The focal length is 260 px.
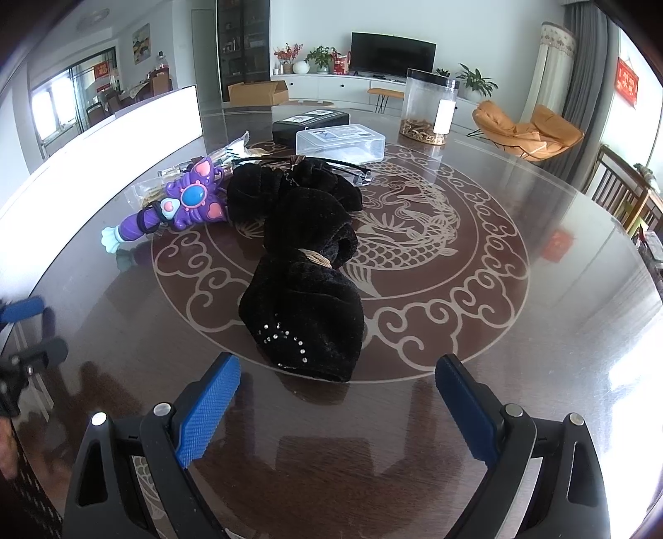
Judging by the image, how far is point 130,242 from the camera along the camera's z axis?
0.18m

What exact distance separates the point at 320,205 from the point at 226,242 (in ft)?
0.27

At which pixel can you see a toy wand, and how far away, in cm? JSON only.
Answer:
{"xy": [182, 207], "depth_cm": 16.9}

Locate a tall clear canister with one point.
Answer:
[428, 108]

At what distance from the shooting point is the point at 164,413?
0.204 ft

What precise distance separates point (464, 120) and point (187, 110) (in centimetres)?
263.3

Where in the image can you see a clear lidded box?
[339, 141]

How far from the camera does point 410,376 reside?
4.77 inches

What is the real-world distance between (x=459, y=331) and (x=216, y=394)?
132 millimetres

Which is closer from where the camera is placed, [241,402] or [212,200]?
[241,402]

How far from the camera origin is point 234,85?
2068 mm

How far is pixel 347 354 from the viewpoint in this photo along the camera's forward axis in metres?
0.10

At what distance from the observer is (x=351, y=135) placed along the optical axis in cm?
24.4

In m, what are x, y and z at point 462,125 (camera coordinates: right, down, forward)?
(1.281, -1.614, 1.979)

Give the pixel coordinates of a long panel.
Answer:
(104, 141)

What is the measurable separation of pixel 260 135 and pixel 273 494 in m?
0.41

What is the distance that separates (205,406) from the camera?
7.5cm

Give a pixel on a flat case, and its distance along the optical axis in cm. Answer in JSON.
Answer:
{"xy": [311, 122], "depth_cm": 27.1}

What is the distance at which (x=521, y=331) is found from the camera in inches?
5.45

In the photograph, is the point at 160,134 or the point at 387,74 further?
the point at 387,74

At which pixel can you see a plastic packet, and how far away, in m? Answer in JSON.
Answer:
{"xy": [149, 191], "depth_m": 0.182}

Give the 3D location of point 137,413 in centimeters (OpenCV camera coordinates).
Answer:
(-10.8, 7.0, 9.5)

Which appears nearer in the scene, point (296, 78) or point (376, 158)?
point (376, 158)
